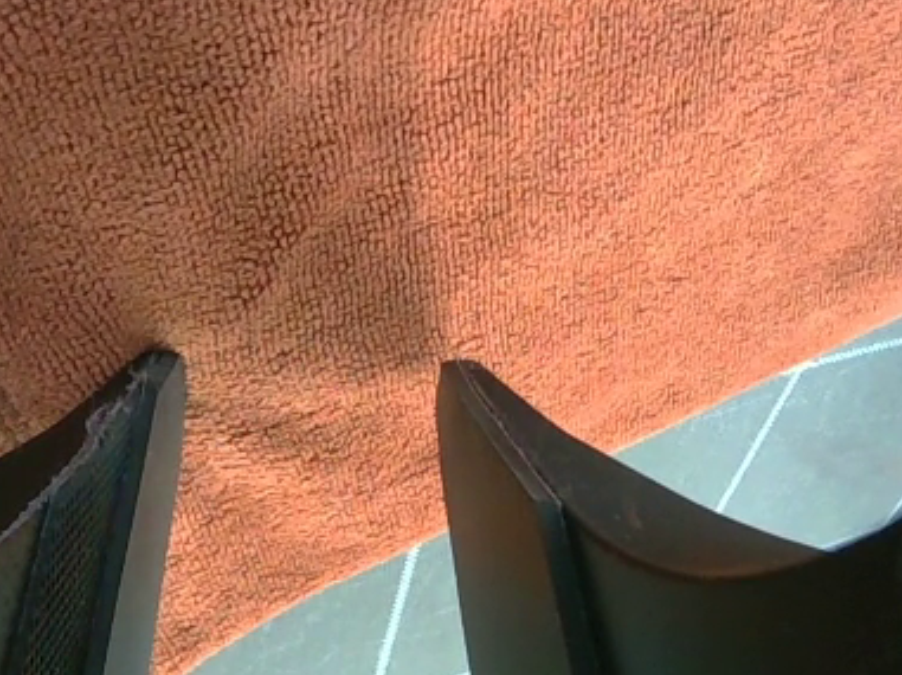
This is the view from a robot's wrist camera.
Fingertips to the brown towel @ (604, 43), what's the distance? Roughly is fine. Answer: My estimate: 3 in.
